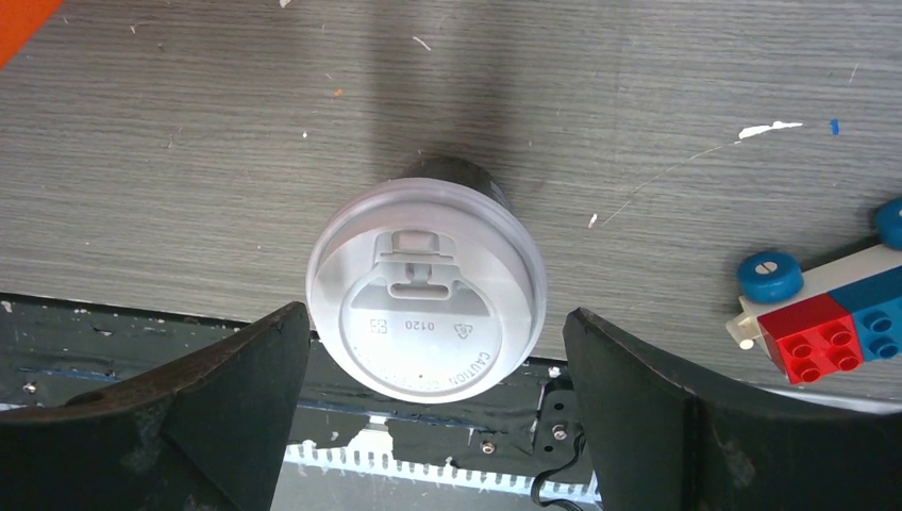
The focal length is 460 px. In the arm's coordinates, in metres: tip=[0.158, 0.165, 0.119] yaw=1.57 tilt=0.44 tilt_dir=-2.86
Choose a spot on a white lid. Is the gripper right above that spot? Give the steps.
White lid: at (427, 286)
Where the gripper would land: (439, 304)
Offset right in the image ≈ -0.005 m
Offset up in the image ≈ 0.006 m
Image right, in the arm's axes = (cos(yaw), sin(yaw)) = (cos(1.57), sin(1.57)) = (0.001, 1.000)
Image up, in the arm's axes = (-sin(yaw), cos(yaw)) = (-1.000, 0.001)
Move = offset right × image right + offset up × image up = -0.005 × (0.001, 1.000) + 0.006 × (-1.000, 0.001) = (-0.006, -0.005) m
New position = tip + move = (0.158, 0.165) + (-0.006, -0.005) = (0.152, 0.160) m
Distance to move = √((-0.006)² + (-0.005)²) = 0.008 m
Lined up (within 0.02 m)? 0.008 < 0.02, so yes
